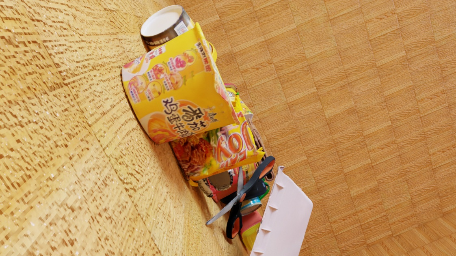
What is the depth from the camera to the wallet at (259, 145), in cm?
82.6
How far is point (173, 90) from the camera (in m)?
0.42
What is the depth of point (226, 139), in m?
0.54
